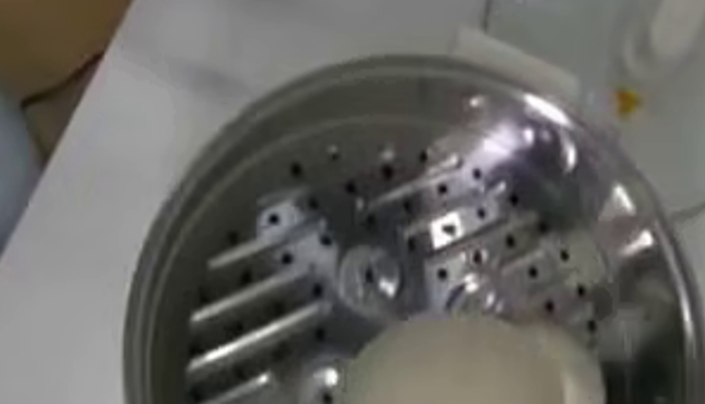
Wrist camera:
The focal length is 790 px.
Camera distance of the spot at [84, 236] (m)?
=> 0.577 m
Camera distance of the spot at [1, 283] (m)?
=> 0.558 m
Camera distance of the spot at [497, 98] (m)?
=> 0.428 m
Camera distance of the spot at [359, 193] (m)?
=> 0.464 m
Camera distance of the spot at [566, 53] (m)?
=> 0.689 m
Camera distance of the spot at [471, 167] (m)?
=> 0.482 m
